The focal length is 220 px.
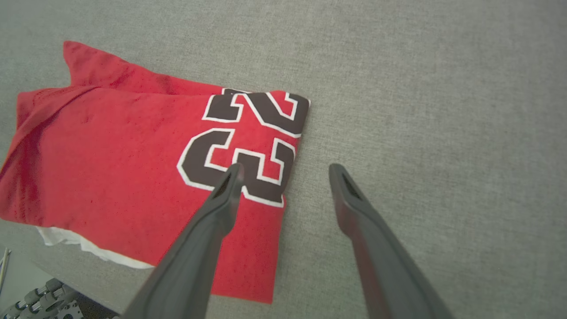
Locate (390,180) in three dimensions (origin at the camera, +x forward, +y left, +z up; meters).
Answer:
(0.152, -0.077, -0.017)

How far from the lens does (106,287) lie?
0.552ft

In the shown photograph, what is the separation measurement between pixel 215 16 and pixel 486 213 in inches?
11.31

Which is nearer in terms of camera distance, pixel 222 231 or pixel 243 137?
pixel 222 231

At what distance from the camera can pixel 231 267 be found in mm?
133

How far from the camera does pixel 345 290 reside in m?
0.142

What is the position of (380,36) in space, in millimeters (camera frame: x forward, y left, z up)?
(187, -87, 106)

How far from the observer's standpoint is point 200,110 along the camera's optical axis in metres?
0.160

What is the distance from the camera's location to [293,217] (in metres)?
0.156

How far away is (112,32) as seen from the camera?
235 millimetres

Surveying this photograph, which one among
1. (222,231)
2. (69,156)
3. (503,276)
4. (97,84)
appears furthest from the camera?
(97,84)

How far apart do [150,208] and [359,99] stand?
0.170 m

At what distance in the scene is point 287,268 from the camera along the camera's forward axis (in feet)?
0.493

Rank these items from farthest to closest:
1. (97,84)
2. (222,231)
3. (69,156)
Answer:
(97,84), (69,156), (222,231)

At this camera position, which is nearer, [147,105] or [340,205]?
[340,205]

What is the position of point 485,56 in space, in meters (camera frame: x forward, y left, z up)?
(0.171, -0.169, 0.084)

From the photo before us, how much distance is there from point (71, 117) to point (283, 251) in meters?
0.188

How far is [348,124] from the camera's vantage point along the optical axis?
0.542 ft

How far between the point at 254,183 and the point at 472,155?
0.155 metres

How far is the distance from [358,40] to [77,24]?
334mm

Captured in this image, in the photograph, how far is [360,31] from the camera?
0.191 meters

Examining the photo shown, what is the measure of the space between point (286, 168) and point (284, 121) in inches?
1.33
